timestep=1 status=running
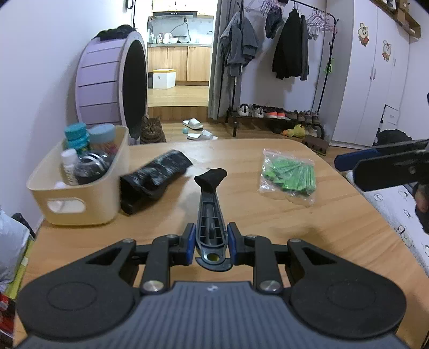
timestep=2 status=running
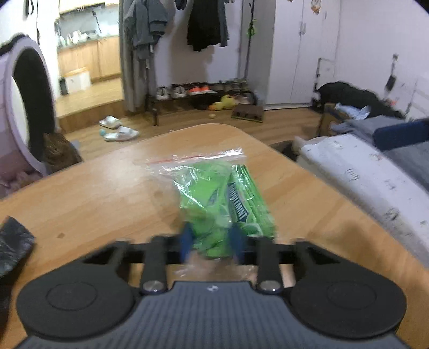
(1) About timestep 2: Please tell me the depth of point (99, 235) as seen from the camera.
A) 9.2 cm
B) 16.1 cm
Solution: B
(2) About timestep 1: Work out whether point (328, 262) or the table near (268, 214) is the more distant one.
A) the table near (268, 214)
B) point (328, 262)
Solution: A
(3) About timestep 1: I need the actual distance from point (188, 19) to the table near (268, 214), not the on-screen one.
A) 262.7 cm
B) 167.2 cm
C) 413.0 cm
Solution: C
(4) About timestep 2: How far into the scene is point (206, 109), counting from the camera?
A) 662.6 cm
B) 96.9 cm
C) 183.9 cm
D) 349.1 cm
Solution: C
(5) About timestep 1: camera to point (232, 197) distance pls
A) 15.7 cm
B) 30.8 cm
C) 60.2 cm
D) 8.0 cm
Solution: B
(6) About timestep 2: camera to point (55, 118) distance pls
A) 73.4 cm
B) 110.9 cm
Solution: B
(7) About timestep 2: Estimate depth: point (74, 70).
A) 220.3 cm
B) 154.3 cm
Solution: A
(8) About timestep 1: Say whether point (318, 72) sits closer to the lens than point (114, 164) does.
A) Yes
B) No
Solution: B
